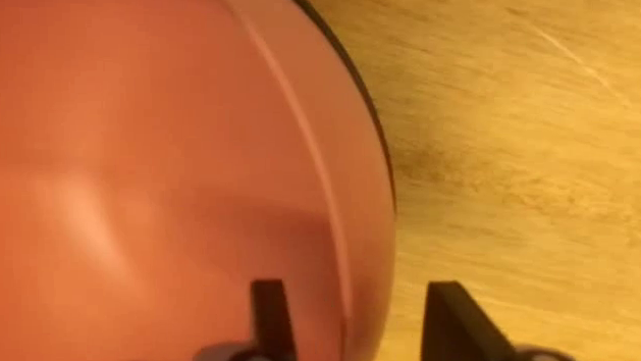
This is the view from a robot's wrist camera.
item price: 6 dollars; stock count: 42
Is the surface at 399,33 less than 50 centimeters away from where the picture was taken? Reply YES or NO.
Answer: YES
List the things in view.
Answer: Reddish-orange bowl-like container, wooden surface, dark gripper fingers
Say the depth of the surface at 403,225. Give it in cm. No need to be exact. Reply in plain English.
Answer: The distance between the lens and the surface at 403,225 is 27 centimeters.
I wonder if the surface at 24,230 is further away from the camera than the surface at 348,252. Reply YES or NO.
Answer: YES
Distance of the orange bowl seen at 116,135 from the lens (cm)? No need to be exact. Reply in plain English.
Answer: The photo places the orange bowl seen at 116,135 at a depth of 26 centimeters.
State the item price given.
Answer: The item price is 6 dollars.
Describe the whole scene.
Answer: A smooth reddish-orange container with a curved rim fills the left side of the view, resting on a yellowish-brown wooden surface. Two dark gripper fingers reach in from the bottom edge, one in front of the container and one in front of the wood. The image is somewhat blurry.
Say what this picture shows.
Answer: It shows a close-up of a reddish-orange, bowl-like container on a wooden surface, with the dark tips of a gripper at the bottom edge.
